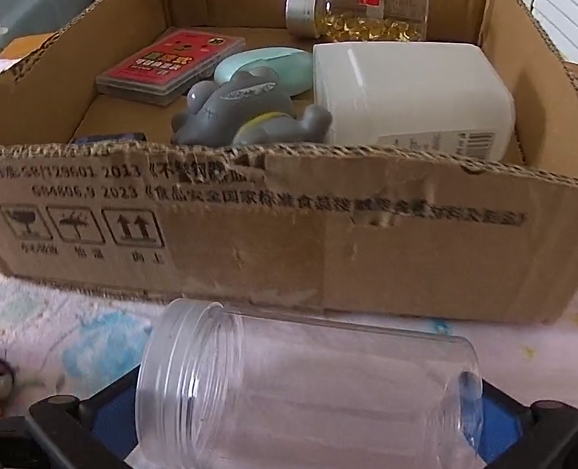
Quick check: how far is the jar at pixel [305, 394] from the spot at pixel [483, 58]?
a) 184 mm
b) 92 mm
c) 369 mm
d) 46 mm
a

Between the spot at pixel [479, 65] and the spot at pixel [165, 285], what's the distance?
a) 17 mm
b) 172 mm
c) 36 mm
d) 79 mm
b

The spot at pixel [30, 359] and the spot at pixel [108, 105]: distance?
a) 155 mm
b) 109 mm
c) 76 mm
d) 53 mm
a

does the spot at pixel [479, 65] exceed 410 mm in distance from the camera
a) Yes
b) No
b

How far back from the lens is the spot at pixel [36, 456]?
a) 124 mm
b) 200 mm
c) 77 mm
c

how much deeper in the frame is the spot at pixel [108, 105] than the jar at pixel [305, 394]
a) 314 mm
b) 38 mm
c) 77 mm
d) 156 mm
d

